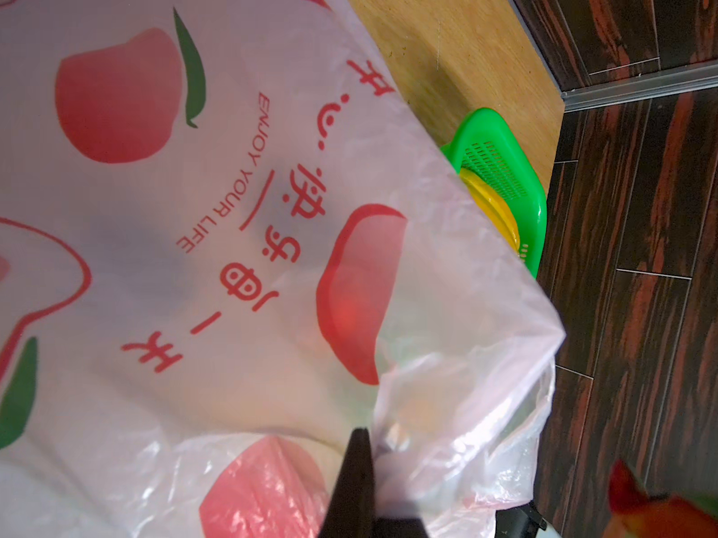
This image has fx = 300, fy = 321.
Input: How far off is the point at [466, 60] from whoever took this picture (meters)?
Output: 0.409 m.
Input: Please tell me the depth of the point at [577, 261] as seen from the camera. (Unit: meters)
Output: 0.669 m.
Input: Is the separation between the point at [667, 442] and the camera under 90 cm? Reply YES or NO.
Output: YES.
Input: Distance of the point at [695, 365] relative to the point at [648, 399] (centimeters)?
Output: 9.7 cm.
